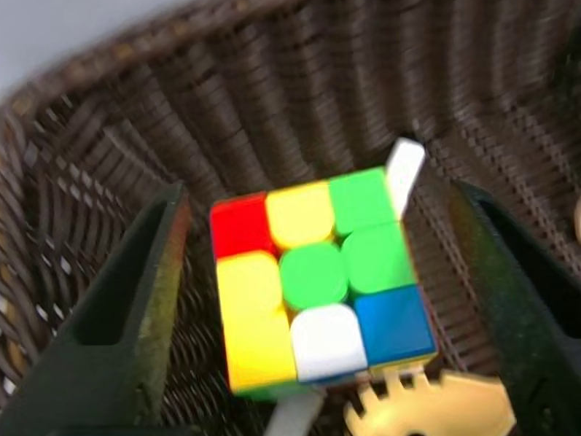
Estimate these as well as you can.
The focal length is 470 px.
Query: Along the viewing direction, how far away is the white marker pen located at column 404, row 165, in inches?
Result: 8.0 in.
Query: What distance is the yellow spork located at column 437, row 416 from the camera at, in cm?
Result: 16.4 cm.
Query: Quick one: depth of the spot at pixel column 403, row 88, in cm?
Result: 19.9 cm.
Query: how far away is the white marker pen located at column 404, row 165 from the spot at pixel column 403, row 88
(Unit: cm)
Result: 3.2 cm.
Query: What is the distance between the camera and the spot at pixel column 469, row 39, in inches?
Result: 7.4 in.
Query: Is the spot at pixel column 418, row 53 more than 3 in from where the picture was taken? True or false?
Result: True.
